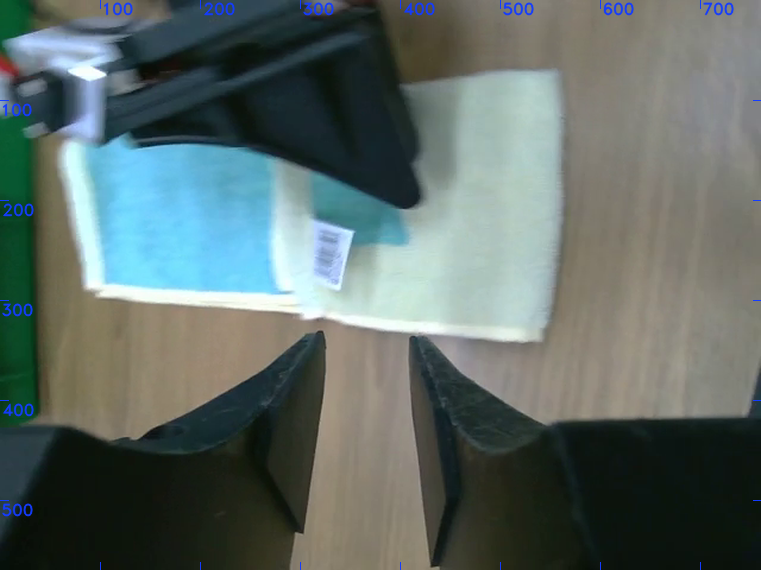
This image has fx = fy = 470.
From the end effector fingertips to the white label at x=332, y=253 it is 12.8 centimetres.
